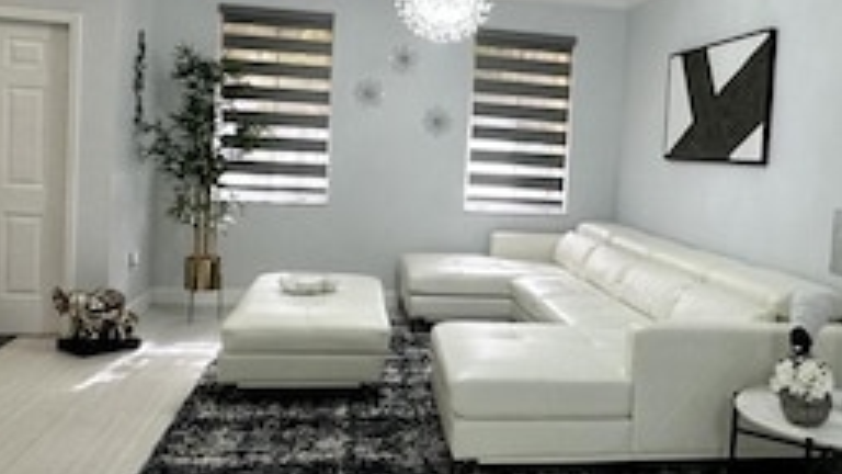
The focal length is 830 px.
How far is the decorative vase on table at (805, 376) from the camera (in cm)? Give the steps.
Edge pixels: (788, 332), (827, 417)
Real span ≈ 30.5 cm
Span in pixels = sqrt((827 - 788)^2 + (417 - 332)^2) = 94 px
Distance from the camera = focal length * real span / span in pixels = 830 * 30.5 / 94 = 269.3 cm
